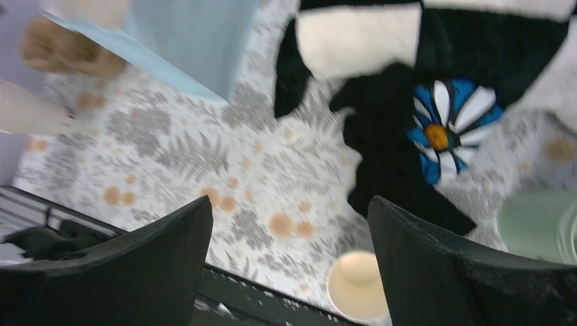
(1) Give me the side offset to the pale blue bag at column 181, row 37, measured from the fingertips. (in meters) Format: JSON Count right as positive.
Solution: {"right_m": -0.144}
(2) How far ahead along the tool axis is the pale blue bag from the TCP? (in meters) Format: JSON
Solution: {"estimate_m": 0.294}
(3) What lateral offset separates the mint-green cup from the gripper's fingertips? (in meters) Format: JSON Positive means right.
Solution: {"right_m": 0.302}
